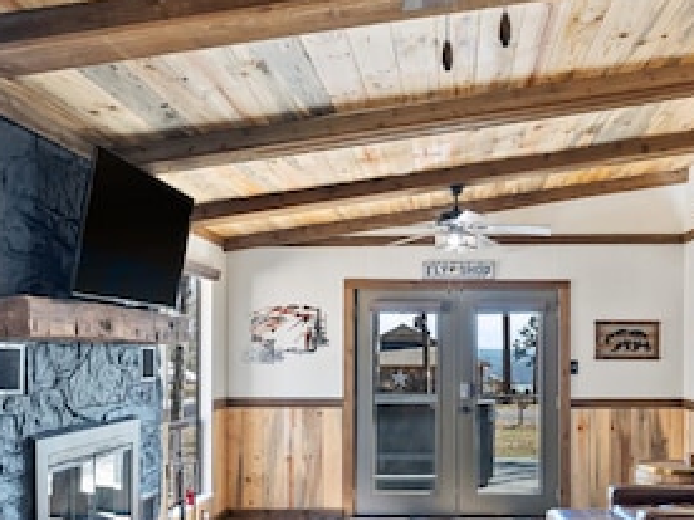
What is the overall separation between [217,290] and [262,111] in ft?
10.2

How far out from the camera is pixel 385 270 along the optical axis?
7138mm

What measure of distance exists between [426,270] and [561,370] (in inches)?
58.5

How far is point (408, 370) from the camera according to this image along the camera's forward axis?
277 inches

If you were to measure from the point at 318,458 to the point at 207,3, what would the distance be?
197 inches

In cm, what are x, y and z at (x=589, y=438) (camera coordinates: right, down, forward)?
(214, 157, 678)

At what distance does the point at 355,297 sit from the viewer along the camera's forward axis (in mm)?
7172

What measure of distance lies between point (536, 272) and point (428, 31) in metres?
3.98

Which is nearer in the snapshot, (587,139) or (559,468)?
(587,139)

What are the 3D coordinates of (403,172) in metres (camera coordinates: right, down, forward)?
(0.42, -0.61, 5.86)

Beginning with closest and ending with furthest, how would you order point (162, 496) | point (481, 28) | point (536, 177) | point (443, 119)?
point (481, 28), point (443, 119), point (162, 496), point (536, 177)

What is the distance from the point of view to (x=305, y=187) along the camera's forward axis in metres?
5.90

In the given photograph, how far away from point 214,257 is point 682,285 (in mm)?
4035

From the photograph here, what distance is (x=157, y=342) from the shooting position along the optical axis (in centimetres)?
442

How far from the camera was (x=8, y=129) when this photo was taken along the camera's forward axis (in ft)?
12.0

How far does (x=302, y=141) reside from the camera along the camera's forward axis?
4426 mm

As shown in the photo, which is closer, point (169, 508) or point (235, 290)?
point (169, 508)

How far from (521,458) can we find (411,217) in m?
2.33

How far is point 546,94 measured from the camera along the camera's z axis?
4.23 m

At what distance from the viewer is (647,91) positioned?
4.25 meters

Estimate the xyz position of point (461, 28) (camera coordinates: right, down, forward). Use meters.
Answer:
(0.49, -0.93, 3.43)

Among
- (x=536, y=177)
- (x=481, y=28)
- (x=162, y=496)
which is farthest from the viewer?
(x=536, y=177)

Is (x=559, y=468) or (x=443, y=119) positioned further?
(x=559, y=468)
